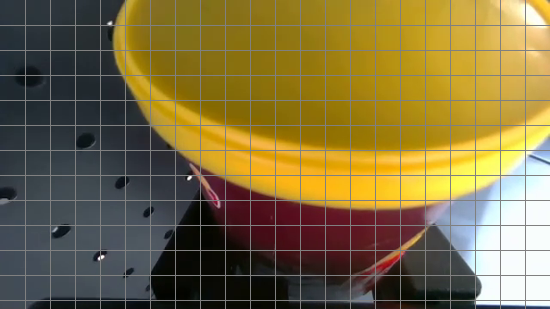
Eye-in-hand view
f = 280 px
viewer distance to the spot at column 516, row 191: 10.4 inches
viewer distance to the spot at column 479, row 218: 9.7 inches
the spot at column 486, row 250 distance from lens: 8.9 inches
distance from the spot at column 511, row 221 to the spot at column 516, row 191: 1.5 inches
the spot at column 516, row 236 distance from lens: 9.3 inches
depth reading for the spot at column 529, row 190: 10.4 inches
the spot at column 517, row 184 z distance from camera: 10.6 inches
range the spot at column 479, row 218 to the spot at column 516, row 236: 1.1 inches
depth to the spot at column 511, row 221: 9.6 inches
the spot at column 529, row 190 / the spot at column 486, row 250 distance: 3.5 inches
